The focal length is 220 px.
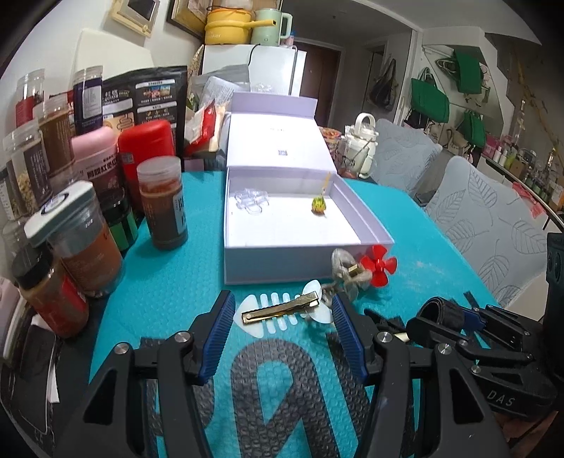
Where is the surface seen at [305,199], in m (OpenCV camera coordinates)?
(0.051, -0.079, 0.431)

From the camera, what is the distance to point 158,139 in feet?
0.92

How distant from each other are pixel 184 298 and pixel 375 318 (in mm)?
221

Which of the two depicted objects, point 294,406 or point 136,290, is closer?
point 294,406

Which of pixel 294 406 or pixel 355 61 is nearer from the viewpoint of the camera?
pixel 294 406

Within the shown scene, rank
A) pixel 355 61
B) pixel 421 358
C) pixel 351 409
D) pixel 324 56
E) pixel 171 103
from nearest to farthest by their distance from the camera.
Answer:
pixel 421 358 → pixel 351 409 → pixel 171 103 → pixel 355 61 → pixel 324 56

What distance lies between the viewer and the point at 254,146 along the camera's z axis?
0.42 metres

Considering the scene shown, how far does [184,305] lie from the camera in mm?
217

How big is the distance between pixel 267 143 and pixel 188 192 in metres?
0.19

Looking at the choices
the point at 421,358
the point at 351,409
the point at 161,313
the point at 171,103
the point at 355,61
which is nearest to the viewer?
the point at 421,358

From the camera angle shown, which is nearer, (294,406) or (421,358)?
(421,358)

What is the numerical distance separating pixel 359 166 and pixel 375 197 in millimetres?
123

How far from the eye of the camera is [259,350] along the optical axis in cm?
19.3

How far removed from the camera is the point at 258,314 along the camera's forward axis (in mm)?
114

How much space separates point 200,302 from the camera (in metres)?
0.23

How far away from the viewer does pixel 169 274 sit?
0.803ft

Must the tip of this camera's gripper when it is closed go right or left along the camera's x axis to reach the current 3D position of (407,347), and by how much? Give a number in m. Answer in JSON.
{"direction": "right", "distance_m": 0.049}

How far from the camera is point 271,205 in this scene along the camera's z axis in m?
0.39

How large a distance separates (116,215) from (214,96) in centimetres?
48.0

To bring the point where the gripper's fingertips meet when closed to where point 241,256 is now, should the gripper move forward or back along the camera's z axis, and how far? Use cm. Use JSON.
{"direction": "forward", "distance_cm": 9.6}

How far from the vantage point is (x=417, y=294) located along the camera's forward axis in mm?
270

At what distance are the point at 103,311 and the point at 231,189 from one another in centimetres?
30.9

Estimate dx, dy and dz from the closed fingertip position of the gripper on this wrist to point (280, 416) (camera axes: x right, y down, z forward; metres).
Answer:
(0.000, 0.120, 0.011)

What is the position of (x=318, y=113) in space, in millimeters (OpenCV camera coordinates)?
(681, -2269, 3417)

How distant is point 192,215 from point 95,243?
18.8 cm

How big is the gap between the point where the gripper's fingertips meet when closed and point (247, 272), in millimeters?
120

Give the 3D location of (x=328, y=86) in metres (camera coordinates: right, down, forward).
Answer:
(0.843, -2.694, 3.095)
